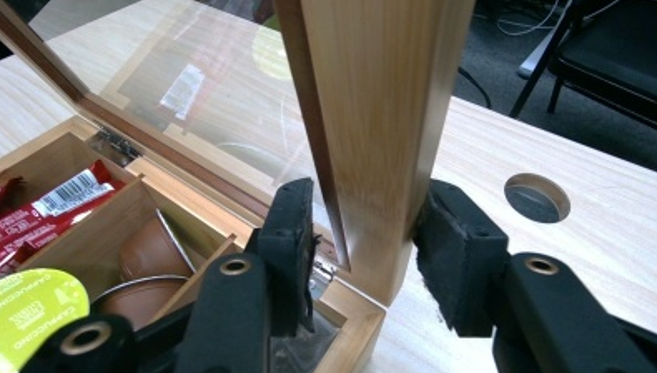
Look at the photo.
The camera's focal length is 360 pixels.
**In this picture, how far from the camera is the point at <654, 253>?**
10.0 inches

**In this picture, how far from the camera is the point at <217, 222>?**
7.1 inches

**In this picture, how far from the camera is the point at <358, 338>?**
5.8 inches

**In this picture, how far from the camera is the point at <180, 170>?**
7.8 inches

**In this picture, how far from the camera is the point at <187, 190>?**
7.7 inches

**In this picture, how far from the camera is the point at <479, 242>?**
2.8 inches

